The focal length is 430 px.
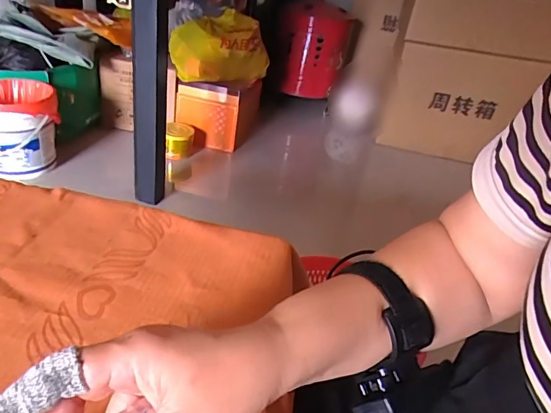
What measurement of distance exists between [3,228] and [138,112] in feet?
3.097

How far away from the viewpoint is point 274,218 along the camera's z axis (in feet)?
6.887

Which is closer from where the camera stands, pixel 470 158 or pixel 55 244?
pixel 55 244

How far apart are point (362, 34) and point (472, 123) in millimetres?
800

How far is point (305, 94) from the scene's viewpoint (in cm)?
233.0

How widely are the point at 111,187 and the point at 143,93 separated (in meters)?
0.524

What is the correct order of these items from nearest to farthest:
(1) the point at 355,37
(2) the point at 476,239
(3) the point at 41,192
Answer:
(2) the point at 476,239
(3) the point at 41,192
(1) the point at 355,37

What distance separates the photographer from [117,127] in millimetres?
1755

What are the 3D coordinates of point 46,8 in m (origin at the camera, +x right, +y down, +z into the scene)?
(-0.832, -0.720, 1.468)

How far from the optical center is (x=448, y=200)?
2413mm

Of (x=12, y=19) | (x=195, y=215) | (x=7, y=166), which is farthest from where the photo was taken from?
(x=195, y=215)

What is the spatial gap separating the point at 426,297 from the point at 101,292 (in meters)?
0.243

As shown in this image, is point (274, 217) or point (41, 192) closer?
point (41, 192)

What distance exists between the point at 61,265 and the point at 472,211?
0.326 meters

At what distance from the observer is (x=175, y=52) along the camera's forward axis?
62.62 inches

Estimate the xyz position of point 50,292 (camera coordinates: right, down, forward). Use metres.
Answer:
(-0.179, 0.068, 0.328)

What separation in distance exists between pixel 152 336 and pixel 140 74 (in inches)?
43.11

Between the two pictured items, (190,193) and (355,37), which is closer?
(190,193)

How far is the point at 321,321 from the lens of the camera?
25.0cm

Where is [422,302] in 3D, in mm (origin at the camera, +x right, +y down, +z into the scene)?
(95, 63, 294)

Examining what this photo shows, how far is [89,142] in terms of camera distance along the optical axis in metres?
1.679

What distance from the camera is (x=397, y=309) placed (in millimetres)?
282

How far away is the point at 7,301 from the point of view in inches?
12.29
